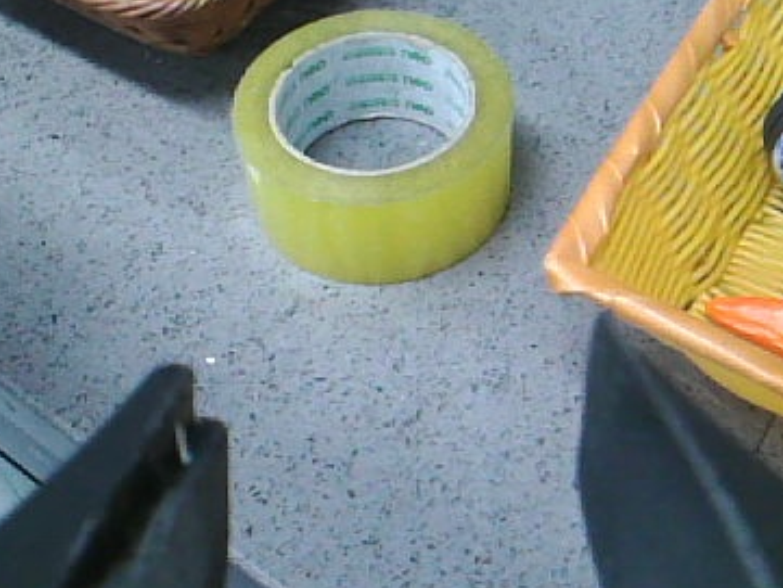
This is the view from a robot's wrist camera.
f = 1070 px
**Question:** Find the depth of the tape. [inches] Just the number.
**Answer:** 15.3

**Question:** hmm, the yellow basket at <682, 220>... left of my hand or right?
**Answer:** right

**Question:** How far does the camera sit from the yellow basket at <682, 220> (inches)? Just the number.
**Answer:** 14.9

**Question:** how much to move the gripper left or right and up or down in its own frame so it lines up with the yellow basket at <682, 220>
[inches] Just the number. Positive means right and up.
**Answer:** [4.1, -3.5]

